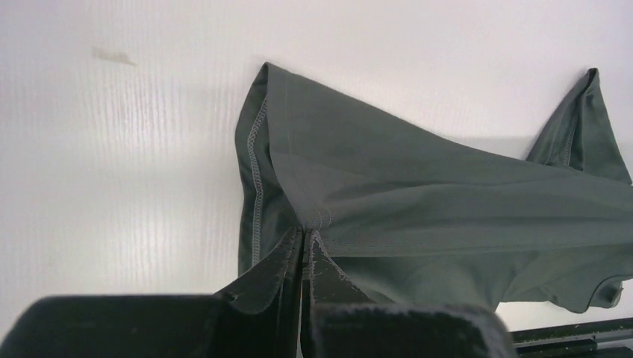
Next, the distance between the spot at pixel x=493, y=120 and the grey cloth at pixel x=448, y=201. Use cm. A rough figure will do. Best guess: 11 cm.
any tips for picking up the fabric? Pinch a raised fold and lift slowly.
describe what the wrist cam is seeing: A black gripper is at a rumpled dark grey-green piece of fabric with visible stitching, lying on a pale surface.
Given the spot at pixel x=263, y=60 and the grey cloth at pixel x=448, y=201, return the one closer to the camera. Closer: the spot at pixel x=263, y=60
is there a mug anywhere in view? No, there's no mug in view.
